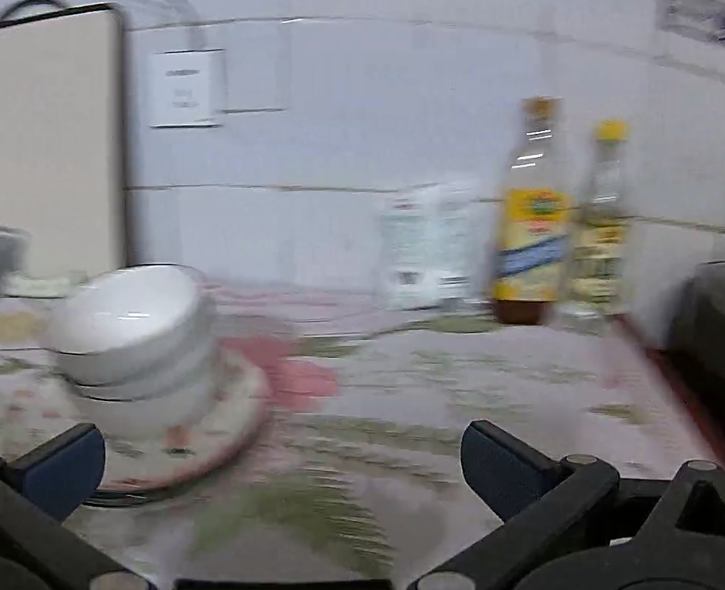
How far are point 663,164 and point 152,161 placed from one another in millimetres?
642

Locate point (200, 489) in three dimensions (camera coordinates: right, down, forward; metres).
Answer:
(-0.101, 0.124, 0.326)

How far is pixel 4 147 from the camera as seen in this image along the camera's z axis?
588mm

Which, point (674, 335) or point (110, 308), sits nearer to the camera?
point (110, 308)

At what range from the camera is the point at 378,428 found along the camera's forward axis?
444 millimetres

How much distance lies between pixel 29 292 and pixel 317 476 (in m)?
0.468

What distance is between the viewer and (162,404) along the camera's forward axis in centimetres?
33.7

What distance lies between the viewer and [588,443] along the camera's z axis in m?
0.436

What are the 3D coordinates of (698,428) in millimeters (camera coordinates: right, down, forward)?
(330, 124, 454)

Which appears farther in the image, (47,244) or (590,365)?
(47,244)

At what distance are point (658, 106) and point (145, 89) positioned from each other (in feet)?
2.049

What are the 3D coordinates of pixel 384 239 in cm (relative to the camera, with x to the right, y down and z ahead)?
(2.6, -6.3, 63.6)

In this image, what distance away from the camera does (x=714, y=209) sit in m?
0.629

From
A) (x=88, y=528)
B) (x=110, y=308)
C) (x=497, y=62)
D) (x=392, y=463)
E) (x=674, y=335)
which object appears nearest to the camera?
(x=88, y=528)

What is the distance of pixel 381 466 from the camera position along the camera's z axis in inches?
15.73

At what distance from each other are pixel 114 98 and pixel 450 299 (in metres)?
0.459

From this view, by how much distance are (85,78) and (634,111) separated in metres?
0.662

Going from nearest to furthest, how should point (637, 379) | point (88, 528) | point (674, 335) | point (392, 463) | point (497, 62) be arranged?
point (88, 528), point (392, 463), point (637, 379), point (497, 62), point (674, 335)

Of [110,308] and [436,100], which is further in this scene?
[436,100]

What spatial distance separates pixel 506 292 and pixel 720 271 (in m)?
0.270

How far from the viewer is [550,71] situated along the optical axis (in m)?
0.579

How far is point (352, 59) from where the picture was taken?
585 mm

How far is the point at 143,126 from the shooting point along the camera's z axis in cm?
61.8
